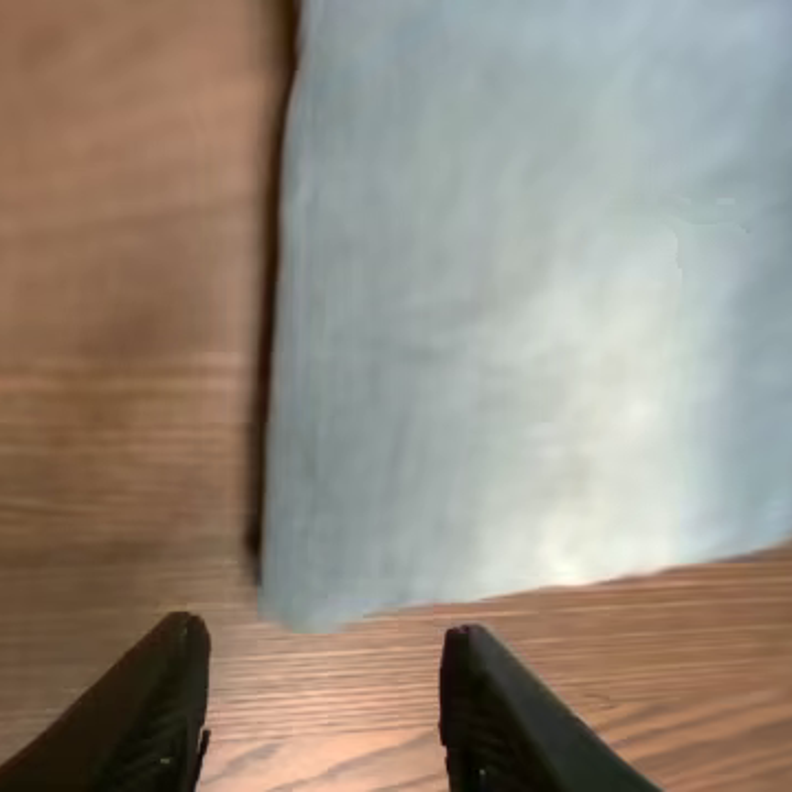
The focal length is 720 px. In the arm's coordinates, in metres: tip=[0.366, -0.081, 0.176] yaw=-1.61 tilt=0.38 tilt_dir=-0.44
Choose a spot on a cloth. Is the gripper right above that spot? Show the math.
Cloth: at (579, 355)
Going straight down, the gripper lands at: (252, 430)
Gap right in the image ≈ 0.138 m
Gap up in the image ≈ 0.031 m
Image right, in the arm's axes = (cos(yaw), sin(yaw)) = (cos(-1.61), sin(-1.61)) = (-0.039, -0.999)
Image up, in the arm's axes = (-sin(yaw), cos(yaw)) = (0.999, -0.039)
Move = gap right · image right + gap up · image up = 0.138 · (-0.039, -0.999) + 0.031 · (0.999, -0.039) = (0.026, -0.139) m
Goal = tip + move = (0.366, -0.081) + (0.026, -0.139) = (0.392, -0.220) m
Distance to move = √(0.026² + (-0.139)²) = 0.141 m
Lined up (within 0.02 m)? 0.141 ≥ 0.02, so no
